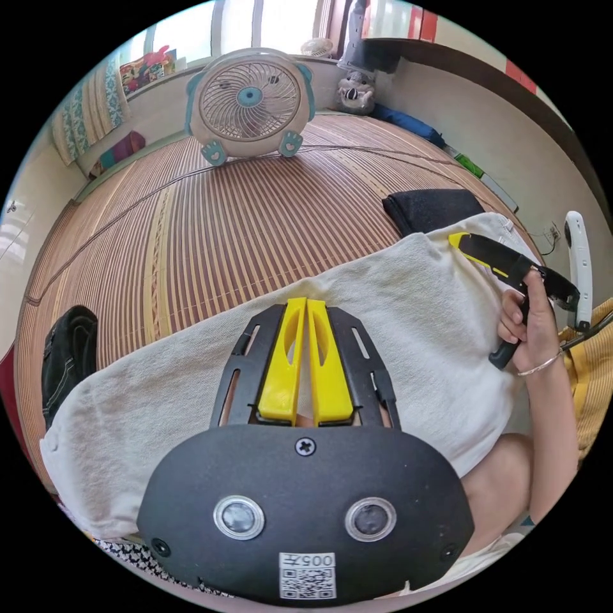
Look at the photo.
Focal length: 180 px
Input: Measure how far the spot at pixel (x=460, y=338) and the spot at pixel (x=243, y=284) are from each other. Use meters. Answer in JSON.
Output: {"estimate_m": 0.310}
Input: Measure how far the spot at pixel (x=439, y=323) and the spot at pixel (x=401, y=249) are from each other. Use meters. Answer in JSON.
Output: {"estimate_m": 0.112}
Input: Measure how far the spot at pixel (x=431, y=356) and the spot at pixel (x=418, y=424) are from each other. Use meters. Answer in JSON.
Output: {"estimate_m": 0.082}
